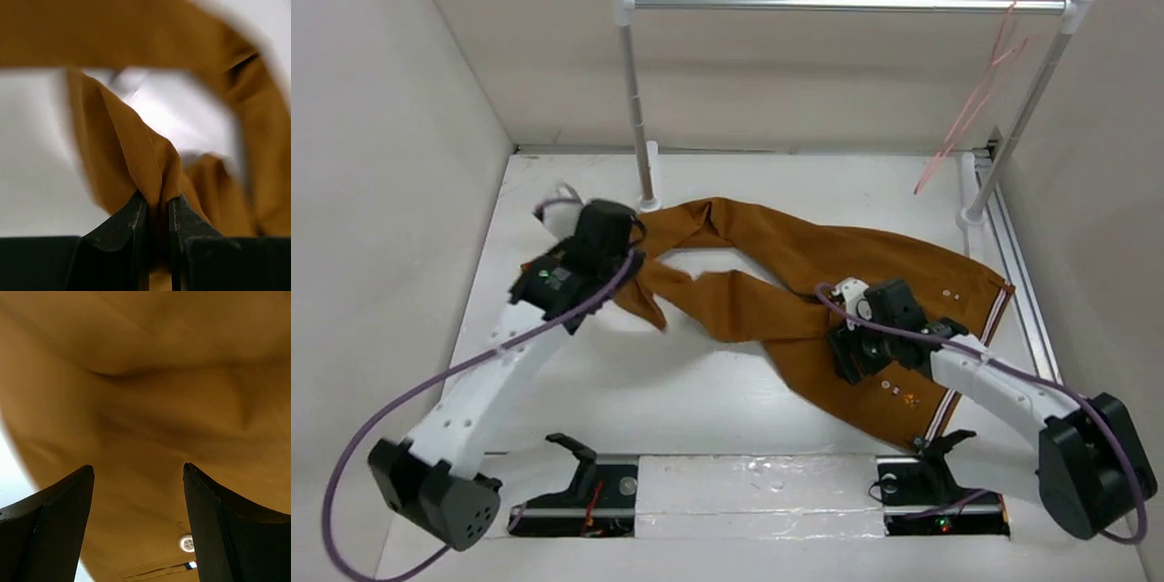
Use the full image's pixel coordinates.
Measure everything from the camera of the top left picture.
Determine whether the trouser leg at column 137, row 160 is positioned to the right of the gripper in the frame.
No.

